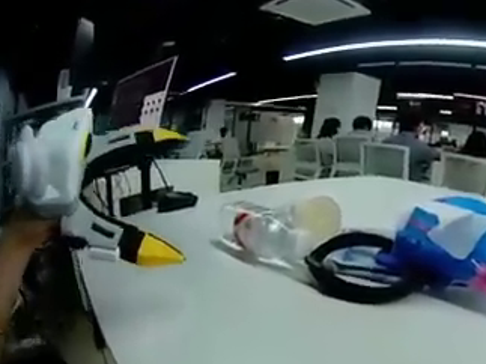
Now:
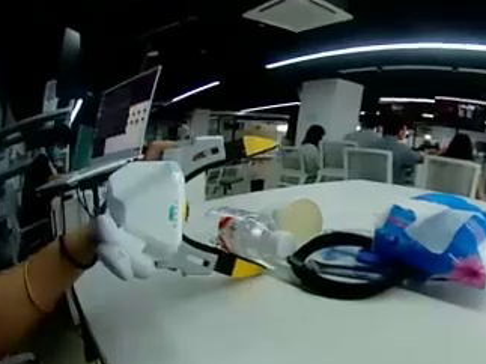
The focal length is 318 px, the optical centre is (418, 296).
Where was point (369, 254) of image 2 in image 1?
[389, 257]
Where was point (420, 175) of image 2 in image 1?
[436, 171]
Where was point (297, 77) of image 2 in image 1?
[314, 70]
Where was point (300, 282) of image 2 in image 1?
[317, 282]
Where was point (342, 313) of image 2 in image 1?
[358, 316]
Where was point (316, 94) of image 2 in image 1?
[333, 87]
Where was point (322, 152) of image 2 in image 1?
[338, 145]
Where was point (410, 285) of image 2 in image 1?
[430, 290]
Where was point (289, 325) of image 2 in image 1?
[306, 328]
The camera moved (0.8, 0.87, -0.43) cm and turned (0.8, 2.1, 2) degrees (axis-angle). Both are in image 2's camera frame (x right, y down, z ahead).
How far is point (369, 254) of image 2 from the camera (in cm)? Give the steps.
In image 1: (389, 257)
Lens distortion: small
With the camera's turn undone = (389, 257) rotated by (-0.8, -2.1, -2) degrees = (376, 263)
Shift in y = 263 − 254 = 9 px, too small to triangulate
Depth ≈ 37.7 cm
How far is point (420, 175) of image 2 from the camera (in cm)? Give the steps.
In image 1: (436, 171)
Lens distortion: too large to triangulate
Depth ≈ 278.7 cm
